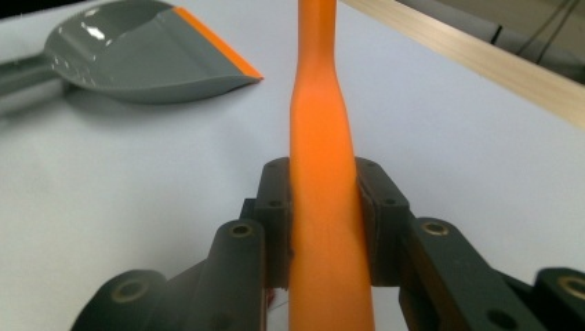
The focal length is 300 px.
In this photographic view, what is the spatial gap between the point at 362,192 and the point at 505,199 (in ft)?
0.566

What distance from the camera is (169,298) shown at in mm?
61

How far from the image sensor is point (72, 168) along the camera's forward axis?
0.712 feet

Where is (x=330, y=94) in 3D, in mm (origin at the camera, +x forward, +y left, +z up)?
(87, -11, 21)

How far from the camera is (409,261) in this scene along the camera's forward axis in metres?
0.070

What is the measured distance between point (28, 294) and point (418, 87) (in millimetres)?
316

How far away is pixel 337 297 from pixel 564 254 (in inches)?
7.31

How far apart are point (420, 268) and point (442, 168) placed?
0.175 meters

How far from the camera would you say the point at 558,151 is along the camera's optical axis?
0.226 m

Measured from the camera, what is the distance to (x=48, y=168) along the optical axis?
0.217 metres

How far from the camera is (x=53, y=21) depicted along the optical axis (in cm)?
34.7

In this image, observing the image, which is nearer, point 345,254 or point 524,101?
point 345,254

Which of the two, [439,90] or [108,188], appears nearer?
[108,188]

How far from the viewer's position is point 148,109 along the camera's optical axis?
255mm

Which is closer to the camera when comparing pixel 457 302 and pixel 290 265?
pixel 457 302

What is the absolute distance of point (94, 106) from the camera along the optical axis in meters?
0.258

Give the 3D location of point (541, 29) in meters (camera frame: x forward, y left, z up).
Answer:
(1.022, -0.860, 0.469)

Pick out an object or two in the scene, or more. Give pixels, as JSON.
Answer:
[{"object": "handle", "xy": [320, 171]}]
